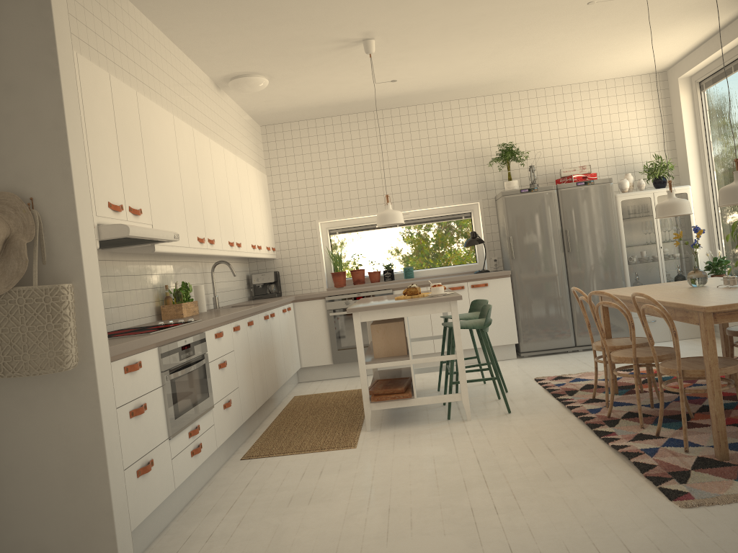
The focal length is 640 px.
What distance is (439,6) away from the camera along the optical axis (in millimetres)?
4499

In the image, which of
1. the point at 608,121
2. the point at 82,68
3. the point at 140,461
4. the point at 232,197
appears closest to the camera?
the point at 140,461

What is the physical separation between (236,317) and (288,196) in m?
3.15

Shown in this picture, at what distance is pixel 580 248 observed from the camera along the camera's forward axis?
261 inches

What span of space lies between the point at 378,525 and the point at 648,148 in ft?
19.1

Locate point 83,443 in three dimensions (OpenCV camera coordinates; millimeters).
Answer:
(-1057, 634, 2364)

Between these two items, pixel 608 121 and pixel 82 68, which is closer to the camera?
pixel 82 68

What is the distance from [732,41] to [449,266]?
3.49m

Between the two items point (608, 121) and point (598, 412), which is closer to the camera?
point (598, 412)

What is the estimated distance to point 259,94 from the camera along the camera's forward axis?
20.0 ft

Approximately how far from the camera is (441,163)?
23.7 ft

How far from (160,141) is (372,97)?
3117 millimetres

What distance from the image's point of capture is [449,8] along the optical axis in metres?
4.56

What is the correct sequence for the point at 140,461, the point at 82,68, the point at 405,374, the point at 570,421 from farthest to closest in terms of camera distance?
the point at 405,374 → the point at 570,421 → the point at 82,68 → the point at 140,461

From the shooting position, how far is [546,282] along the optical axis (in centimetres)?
664

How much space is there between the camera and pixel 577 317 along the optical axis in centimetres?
663

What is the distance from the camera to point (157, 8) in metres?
4.01

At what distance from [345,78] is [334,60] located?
0.54 m

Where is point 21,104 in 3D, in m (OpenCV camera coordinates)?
(-1.29, -0.62, 2.37)

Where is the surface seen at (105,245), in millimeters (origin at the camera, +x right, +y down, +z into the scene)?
(-1469, -145, 3565)

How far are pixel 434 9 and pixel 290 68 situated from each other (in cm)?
145

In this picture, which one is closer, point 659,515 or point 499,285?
point 659,515

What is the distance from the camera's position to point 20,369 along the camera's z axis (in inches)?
90.7
